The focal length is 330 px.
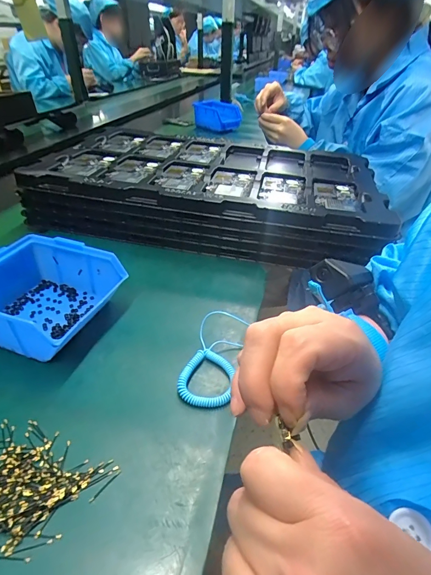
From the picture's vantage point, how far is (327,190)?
53.9 cm

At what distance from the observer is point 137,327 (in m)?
0.377

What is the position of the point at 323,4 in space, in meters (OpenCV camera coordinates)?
(0.208, -0.546, 0.641)

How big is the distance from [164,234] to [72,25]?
1477mm

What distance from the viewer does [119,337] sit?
362mm

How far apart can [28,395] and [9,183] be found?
614 mm

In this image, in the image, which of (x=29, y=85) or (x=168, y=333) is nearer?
(x=168, y=333)

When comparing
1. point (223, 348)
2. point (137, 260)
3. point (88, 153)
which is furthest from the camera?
point (88, 153)

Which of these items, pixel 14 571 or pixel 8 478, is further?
pixel 8 478

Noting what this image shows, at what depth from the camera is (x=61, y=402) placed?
29.5 centimetres

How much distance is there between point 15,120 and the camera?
114.5cm

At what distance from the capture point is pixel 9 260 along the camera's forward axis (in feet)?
1.222

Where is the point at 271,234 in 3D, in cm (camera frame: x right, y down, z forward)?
(7.8, -7.5, 46.4)

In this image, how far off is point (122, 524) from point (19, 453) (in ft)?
0.326

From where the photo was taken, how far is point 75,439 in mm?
269

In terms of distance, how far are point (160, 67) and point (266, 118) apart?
6.470 ft

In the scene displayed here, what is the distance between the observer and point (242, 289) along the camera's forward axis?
44.0 cm

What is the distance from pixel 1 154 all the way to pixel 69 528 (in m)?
0.968

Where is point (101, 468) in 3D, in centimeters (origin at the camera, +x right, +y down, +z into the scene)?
(-8.6, 13.8, 25.3)

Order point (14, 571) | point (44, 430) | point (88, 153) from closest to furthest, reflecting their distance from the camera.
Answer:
1. point (14, 571)
2. point (44, 430)
3. point (88, 153)

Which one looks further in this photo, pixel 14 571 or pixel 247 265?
pixel 247 265

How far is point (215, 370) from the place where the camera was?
328 mm

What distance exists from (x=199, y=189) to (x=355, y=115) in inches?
19.41
